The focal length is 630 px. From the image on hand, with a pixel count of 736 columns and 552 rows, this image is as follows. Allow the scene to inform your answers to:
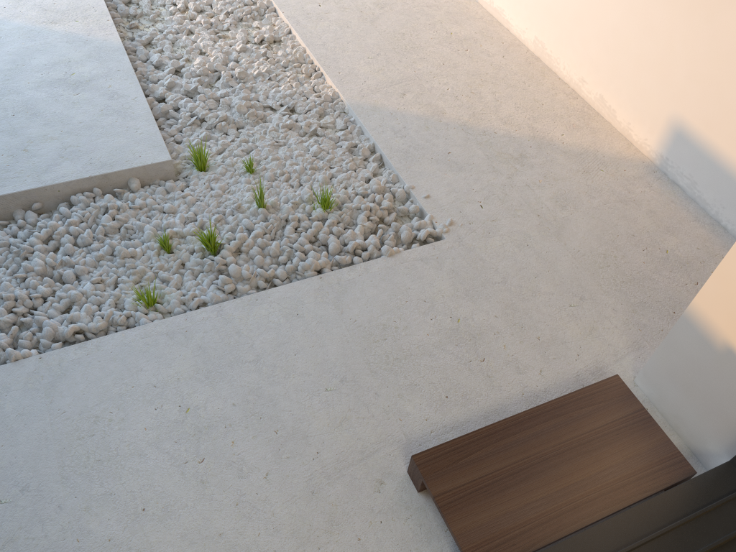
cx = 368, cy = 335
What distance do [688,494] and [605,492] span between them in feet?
0.68

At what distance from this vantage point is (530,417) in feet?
5.90

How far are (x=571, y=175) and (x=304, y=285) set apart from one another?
127 centimetres

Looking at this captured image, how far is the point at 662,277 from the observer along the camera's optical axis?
7.60ft

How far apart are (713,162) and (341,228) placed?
1.47 m

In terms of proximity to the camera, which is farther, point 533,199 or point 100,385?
point 533,199

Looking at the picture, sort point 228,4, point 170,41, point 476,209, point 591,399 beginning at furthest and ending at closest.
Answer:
point 228,4 → point 170,41 → point 476,209 → point 591,399

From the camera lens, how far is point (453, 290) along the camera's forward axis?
221cm

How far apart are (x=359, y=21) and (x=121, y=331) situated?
221cm

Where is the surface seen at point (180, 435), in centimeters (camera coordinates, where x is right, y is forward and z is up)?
(-53, 180, -28)

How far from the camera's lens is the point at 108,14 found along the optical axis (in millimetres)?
3046

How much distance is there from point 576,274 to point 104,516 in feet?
5.65

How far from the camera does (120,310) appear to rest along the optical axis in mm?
2118

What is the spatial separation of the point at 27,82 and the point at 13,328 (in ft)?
4.28

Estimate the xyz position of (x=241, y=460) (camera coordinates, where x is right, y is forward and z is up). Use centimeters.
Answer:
(-35, 177, -35)

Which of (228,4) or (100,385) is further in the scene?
(228,4)

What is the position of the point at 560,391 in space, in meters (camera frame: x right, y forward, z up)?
(0.60, 1.98, -0.17)

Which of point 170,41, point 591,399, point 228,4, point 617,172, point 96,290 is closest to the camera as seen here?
point 591,399

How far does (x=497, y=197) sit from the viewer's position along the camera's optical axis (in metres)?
2.52

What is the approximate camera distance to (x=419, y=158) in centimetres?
264

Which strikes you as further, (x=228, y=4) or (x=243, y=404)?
(x=228, y=4)

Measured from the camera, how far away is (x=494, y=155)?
2.69 metres

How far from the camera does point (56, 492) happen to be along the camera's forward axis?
5.49 feet
